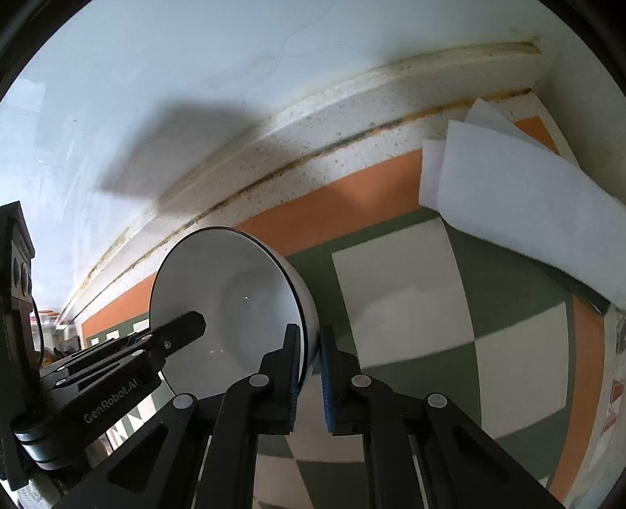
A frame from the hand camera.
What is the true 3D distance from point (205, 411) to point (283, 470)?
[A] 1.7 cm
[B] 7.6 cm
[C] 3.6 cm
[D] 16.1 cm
D
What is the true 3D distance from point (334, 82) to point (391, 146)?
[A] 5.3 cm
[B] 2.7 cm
A
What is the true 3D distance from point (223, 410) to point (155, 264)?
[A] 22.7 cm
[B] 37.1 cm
A
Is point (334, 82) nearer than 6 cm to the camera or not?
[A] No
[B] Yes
A
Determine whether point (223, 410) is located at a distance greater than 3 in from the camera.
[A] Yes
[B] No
B
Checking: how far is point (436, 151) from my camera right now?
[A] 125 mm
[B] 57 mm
A
